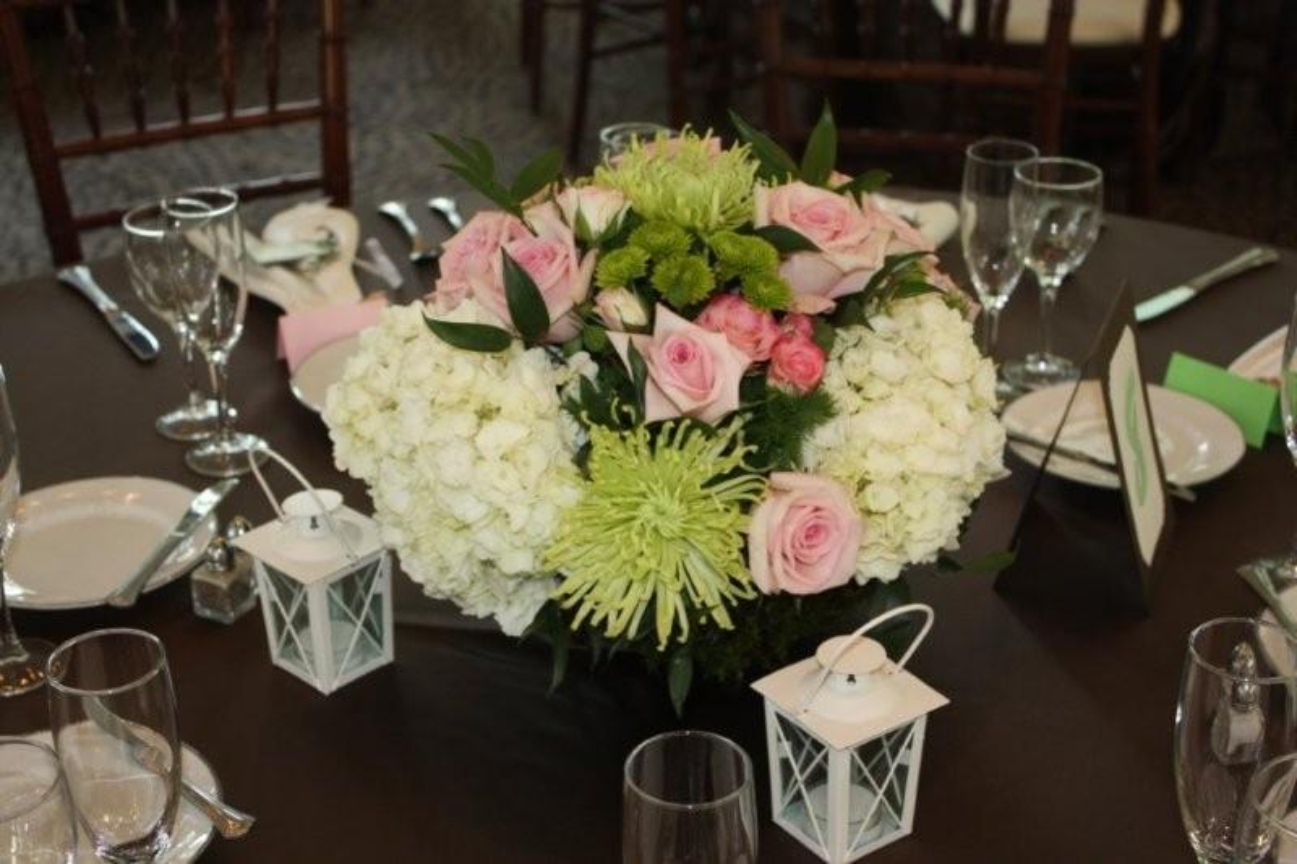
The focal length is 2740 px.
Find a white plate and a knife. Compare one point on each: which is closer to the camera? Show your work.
White plate: pixel (1087, 432), depth: about 181.0 cm
Knife: pixel (1203, 282), depth: about 204.9 cm
Depths: 181.0 < 204.9
Answer: white plate
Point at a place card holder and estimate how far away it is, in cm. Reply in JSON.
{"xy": [1100, 522], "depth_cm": 173.6}
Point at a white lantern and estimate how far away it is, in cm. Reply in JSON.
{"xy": [847, 743], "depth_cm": 142.0}
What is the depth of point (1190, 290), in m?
2.03
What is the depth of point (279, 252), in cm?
205.4
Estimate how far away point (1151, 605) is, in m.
1.65
